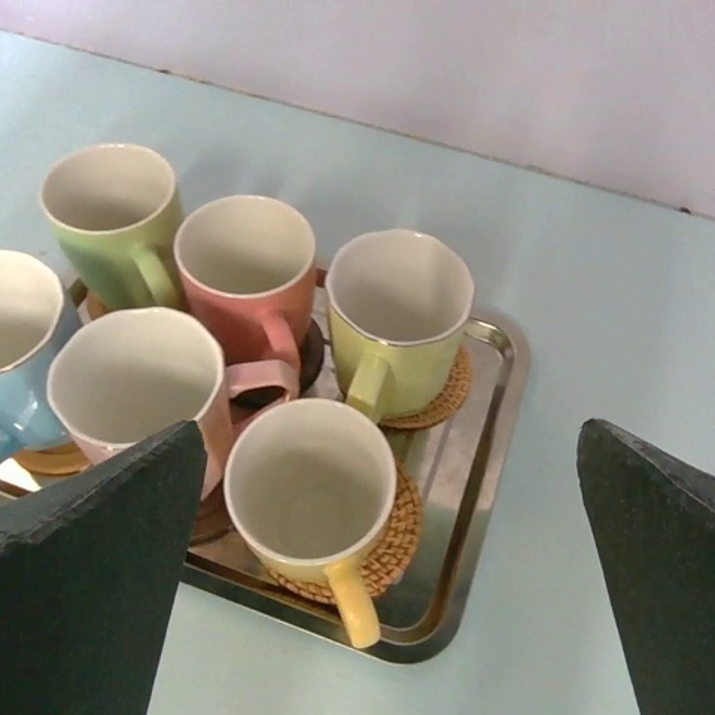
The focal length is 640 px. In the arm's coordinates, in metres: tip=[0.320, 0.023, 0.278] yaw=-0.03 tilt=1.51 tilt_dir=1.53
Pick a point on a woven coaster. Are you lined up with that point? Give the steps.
Woven coaster: pixel (441, 408)
Spot straight below the gripper: (359, 615)
Offset right in the image ≈ 0.055 m
Offset up in the image ≈ 0.159 m
Image right, in the arm's axes = (cos(yaw), sin(yaw)) = (cos(-0.03), sin(-0.03)) = (1.000, -0.030)
Image up, in the arm's axes = (-sin(yaw), cos(yaw)) = (0.030, 1.000)
Move = offset right × image right + offset up × image up = 0.055 × (1.000, -0.030) + 0.159 × (0.030, 1.000) = (0.060, 0.157) m
Target = tip + move = (0.320, 0.023) + (0.060, 0.157) = (0.380, 0.180) m
Distance to move = √(0.060² + 0.157²) = 0.168 m
Lined up (within 0.02 m)? 0.168 ≥ 0.02, so no
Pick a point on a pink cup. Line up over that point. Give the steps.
Pink cup: pixel (245, 245)
Spot straight below the gripper: (359, 615)
Offset right in the image ≈ -0.079 m
Offset up in the image ≈ 0.221 m
Image right, in the arm's axes = (cos(yaw), sin(yaw)) = (cos(-0.03), sin(-0.03)) = (1.000, -0.030)
Image up, in the arm's axes = (-sin(yaw), cos(yaw)) = (0.030, 1.000)
Move = offset right × image right + offset up × image up = -0.079 × (1.000, -0.030) + 0.221 × (0.030, 1.000) = (-0.072, 0.223) m
Target = tip + move = (0.320, 0.023) + (-0.072, 0.223) = (0.248, 0.246) m
Distance to move = √((-0.072)² + 0.223²) = 0.234 m
Lined up before moving (within 0.02 m)? 0.234 ≥ 0.02, so no
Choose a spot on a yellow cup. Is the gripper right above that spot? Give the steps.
Yellow cup: pixel (398, 276)
Spot straight below the gripper: (359, 615)
Offset right in the image ≈ 0.017 m
Offset up in the image ≈ 0.192 m
Image right, in the arm's axes = (cos(yaw), sin(yaw)) = (cos(-0.03), sin(-0.03)) = (1.000, -0.030)
Image up, in the arm's axes = (-sin(yaw), cos(yaw)) = (0.030, 1.000)
Move = offset right × image right + offset up × image up = 0.017 × (1.000, -0.030) + 0.192 × (0.030, 1.000) = (0.023, 0.191) m
Target = tip + move = (0.320, 0.023) + (0.023, 0.191) = (0.343, 0.214) m
Distance to move = √(0.023² + 0.191²) = 0.192 m
Lined up (within 0.02 m)? 0.192 ≥ 0.02, so no
